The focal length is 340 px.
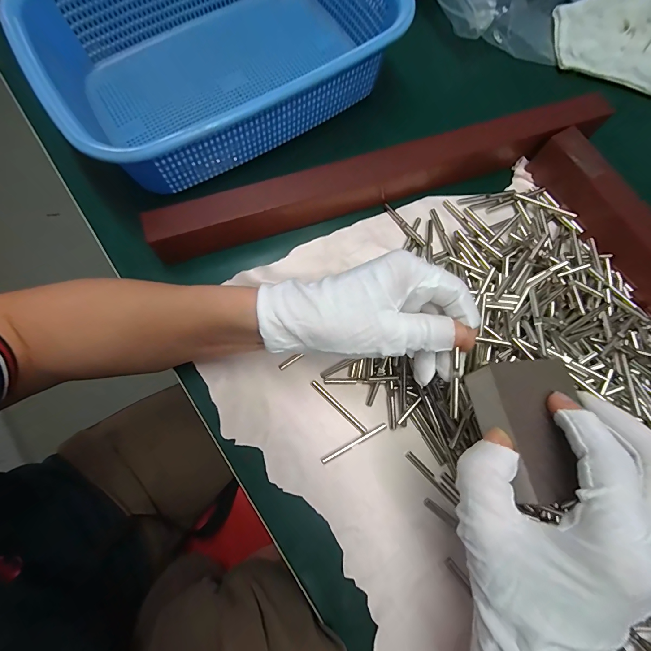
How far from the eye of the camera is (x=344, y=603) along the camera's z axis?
0.22 m

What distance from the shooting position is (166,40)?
33.9 centimetres

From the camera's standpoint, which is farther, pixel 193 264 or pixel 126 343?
pixel 193 264

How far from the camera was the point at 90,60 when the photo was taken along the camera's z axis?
12.48 inches

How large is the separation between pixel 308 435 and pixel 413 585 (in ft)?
0.39

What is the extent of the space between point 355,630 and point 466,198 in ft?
1.13

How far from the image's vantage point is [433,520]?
24.0 centimetres

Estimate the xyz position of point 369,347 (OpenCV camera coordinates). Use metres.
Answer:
(0.024, 0.012, 0.184)

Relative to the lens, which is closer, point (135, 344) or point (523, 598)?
point (523, 598)

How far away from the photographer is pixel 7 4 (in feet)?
0.83

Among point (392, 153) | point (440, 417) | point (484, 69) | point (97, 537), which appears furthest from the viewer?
point (484, 69)

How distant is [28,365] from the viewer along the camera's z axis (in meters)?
0.22

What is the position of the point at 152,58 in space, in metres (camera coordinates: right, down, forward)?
(-0.179, -0.276, 0.345)

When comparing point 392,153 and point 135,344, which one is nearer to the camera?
point 135,344

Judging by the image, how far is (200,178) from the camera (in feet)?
0.94

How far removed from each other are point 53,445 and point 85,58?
425 mm

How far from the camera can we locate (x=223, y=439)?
24.8 centimetres

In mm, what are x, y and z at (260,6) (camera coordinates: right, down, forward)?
(-70, -344, 357)

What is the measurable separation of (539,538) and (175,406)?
42.3 cm

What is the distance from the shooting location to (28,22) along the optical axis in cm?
27.0

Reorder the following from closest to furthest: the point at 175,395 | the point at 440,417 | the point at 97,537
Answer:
the point at 440,417 < the point at 97,537 < the point at 175,395

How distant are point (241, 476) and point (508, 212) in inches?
12.32

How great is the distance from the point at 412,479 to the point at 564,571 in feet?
0.38
